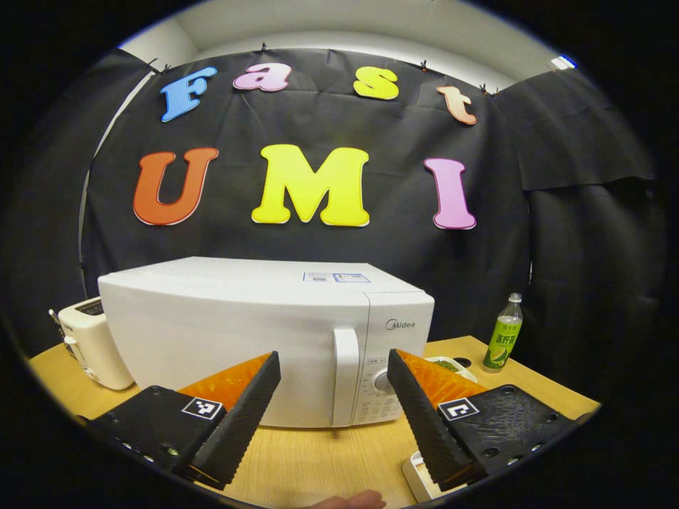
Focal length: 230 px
Input: the depth at the microwave at pixel (257, 339)?
(A) 99 millimeters
(B) 375 millimeters
(C) 193 millimeters
Output: (C) 193 millimeters
Input: Any idea how far the point at (482, 189) is from the point at (180, 116)?
(A) 575 millimeters
(B) 272 millimeters
(C) 128 millimeters
(D) 1218 millimeters
Output: (D) 1218 millimeters
Input: Judging by depth only, is the point at (177, 157) nearer to the viewer than the point at (482, 189)?
(A) Yes
(B) No
Output: (A) Yes
Input: At what distance from the camera does the point at (293, 140) appear?
(A) 635 millimeters
(B) 2801 millimeters
(C) 302 millimeters
(D) 1333 millimeters
Output: (A) 635 millimeters
Input: How far into the scene is the point at (299, 244), counting from the camera?
(A) 313 millimeters
(B) 648 millimeters
(C) 73 millimeters
(D) 151 millimeters
Output: (B) 648 millimeters
